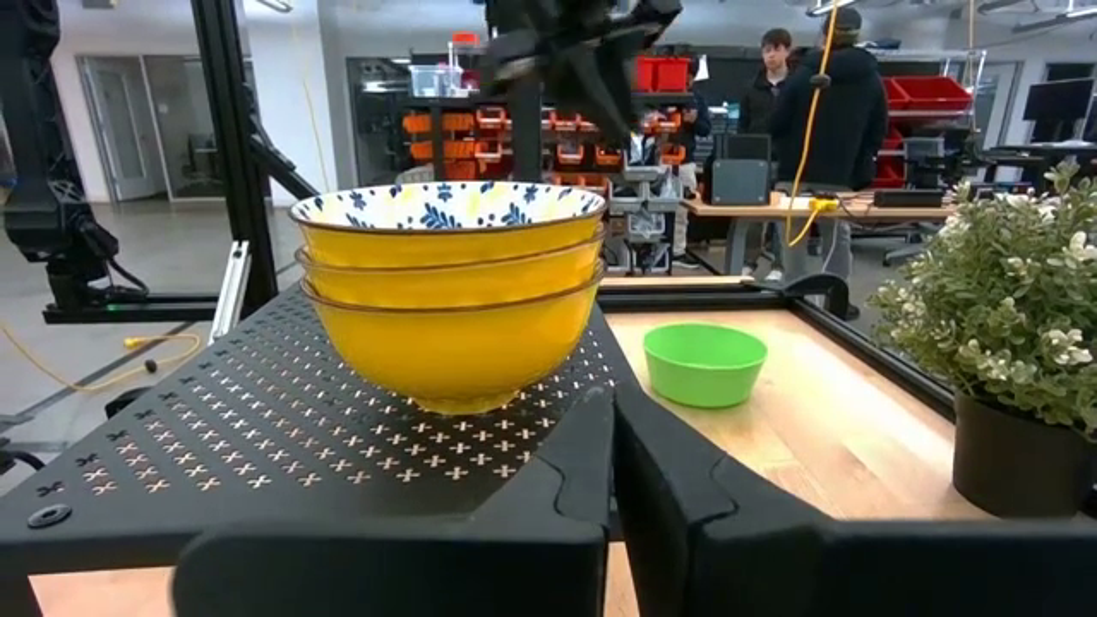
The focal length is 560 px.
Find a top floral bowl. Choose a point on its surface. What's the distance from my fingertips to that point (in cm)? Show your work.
Where the fingertips would meet: pixel (601, 407), depth ≈ 10.9 cm
Top floral bowl: pixel (508, 228), depth ≈ 17.4 cm
Forward = object depth - fingertip depth = 17.4 - 10.9 = 6.5 cm
Right of the fingertips ≈ -2.3 cm
Down from the fingertips ≈ -4.5 cm
Straight-line distance = √(forward² + right² + down²) = √(6.5² + (-2.3)² + (-4.5)²) = 8.2 cm
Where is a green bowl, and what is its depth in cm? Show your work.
Position in the image: (688, 369)
Edge pixels: (648, 365), (761, 365)
Apparent size = 761 - 648 = 113 px
Real size ≈ 10.5 cm
Depth = focal length · real size / apparent size = 560 · 10.5 / 113 = 52.0 cm
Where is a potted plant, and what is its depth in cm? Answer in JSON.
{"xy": [988, 309], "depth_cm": 32.5}
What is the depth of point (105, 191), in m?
4.409
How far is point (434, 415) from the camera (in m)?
0.233
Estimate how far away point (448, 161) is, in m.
3.369
